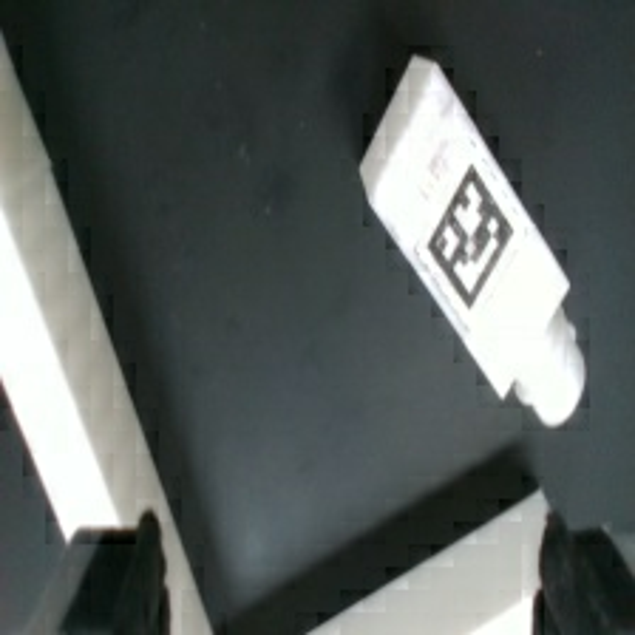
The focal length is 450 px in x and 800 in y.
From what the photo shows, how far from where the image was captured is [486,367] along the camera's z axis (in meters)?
0.150

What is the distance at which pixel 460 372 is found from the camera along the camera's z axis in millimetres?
186

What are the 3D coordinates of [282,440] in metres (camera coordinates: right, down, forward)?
(-0.017, 0.031, 0.190)

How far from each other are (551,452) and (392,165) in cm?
11.3

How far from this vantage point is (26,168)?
0.503 ft

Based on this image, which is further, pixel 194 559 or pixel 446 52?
pixel 194 559

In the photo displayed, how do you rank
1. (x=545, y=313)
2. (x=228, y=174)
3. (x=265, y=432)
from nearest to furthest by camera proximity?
(x=545, y=313) < (x=228, y=174) < (x=265, y=432)

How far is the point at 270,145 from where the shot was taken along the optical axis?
16.6cm

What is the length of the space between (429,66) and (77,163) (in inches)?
4.97

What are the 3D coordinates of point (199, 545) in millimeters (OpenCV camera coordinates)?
(-54, 58, 199)

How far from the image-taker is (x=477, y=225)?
0.141 metres

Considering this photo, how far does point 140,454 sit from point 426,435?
4.67 inches

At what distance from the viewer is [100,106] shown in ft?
0.531

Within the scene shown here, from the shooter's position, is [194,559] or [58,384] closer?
[58,384]

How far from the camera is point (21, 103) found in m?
0.158

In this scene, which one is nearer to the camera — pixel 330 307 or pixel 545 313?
pixel 545 313

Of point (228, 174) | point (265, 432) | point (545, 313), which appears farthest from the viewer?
point (265, 432)

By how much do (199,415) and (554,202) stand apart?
14.9 cm

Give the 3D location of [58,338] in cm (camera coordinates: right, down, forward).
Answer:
(-8.8, 0.5, 15.1)

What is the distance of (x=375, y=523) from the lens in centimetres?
19.8

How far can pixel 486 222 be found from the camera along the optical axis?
0.463 ft

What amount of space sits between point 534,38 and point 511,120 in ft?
0.056

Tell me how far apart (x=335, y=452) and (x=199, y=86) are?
9.8cm
